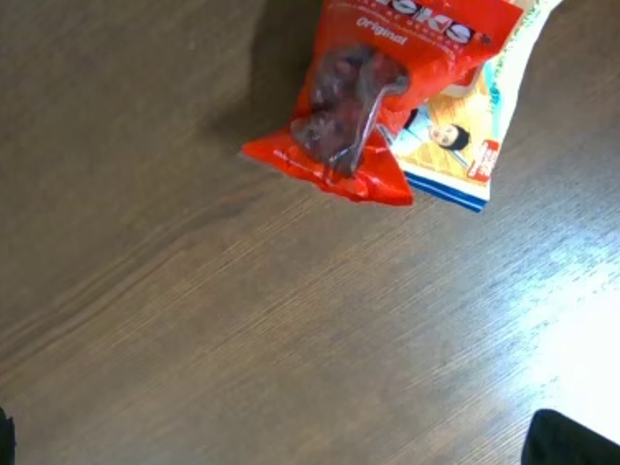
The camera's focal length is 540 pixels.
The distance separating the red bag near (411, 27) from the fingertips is 27.6 cm.
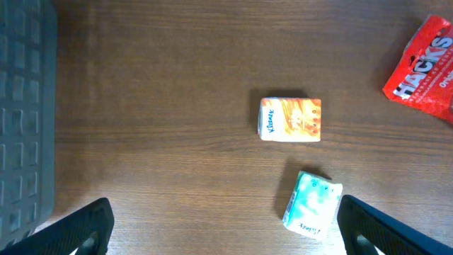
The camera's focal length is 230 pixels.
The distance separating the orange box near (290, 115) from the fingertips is 21.7 cm.
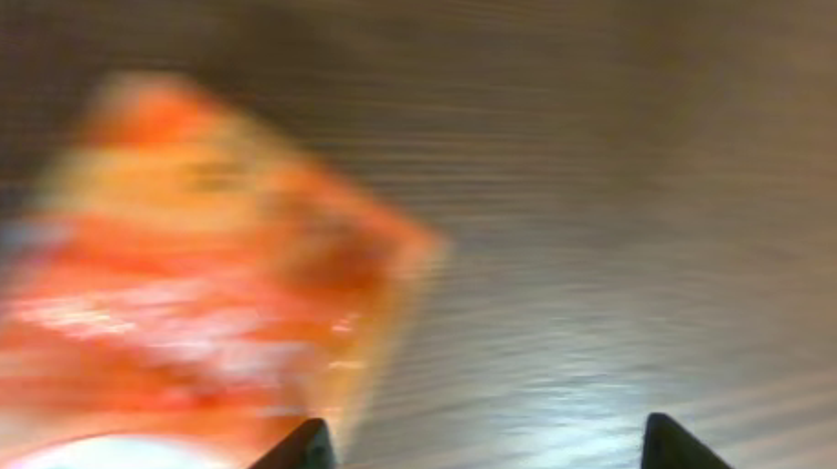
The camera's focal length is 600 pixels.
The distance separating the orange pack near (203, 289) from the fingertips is 6.3 cm.
